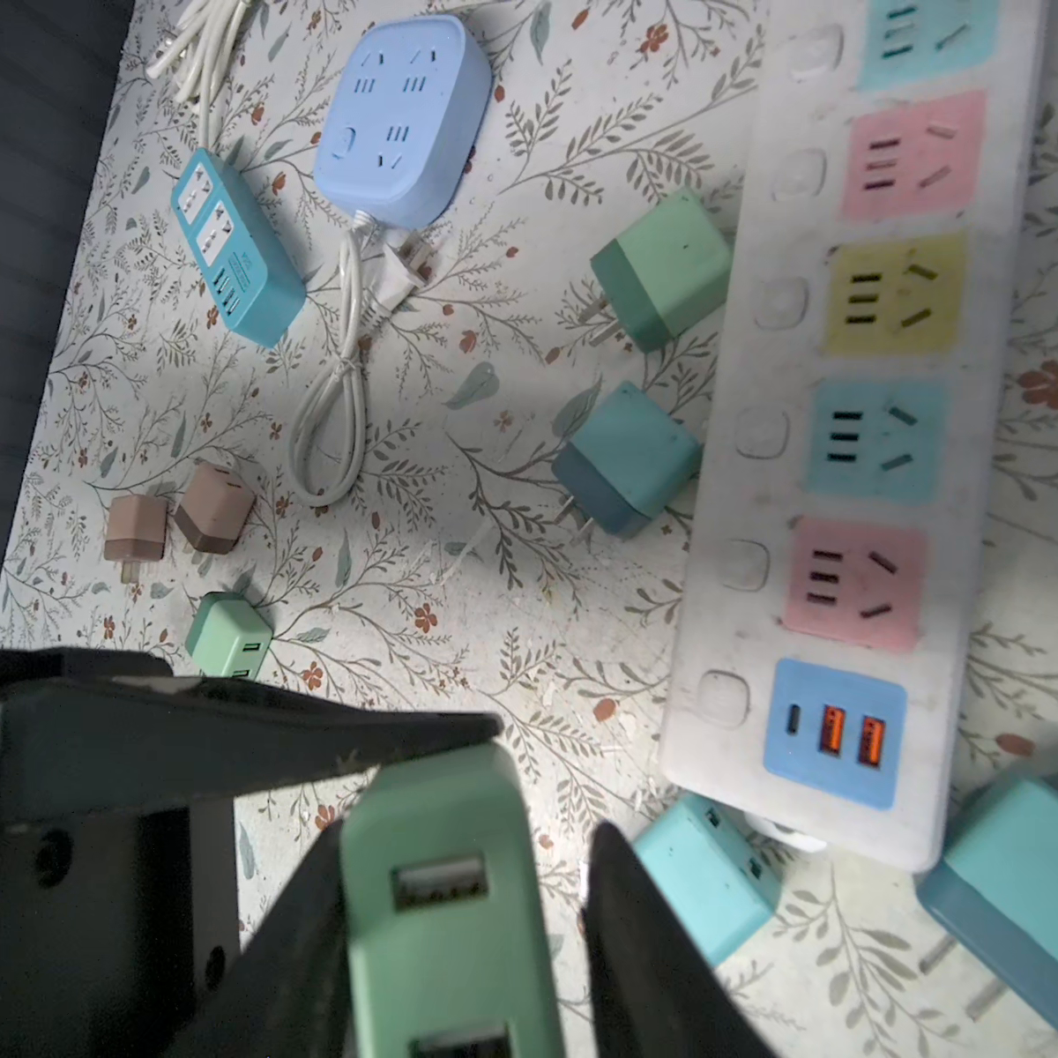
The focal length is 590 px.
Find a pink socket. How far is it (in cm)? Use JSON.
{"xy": [912, 167], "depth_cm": 18.5}
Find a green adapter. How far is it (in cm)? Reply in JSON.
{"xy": [448, 953], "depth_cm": 7.5}
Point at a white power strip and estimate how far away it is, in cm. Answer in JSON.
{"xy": [860, 368], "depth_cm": 18.6}
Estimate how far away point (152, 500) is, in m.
0.45
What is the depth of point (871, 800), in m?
0.17
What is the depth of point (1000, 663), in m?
0.18
